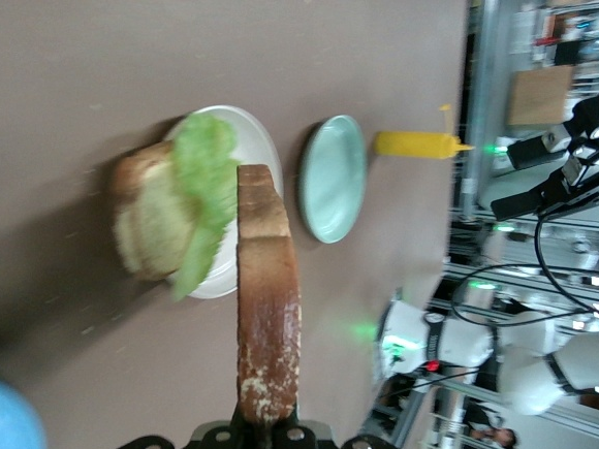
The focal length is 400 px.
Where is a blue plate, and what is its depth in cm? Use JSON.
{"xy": [333, 174], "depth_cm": 66.5}
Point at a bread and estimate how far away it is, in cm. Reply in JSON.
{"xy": [268, 279], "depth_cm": 11.7}
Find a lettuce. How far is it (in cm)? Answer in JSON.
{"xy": [206, 139], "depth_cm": 34.7}
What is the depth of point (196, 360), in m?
0.466
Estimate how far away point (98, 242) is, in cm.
33.4
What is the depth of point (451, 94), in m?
1.317
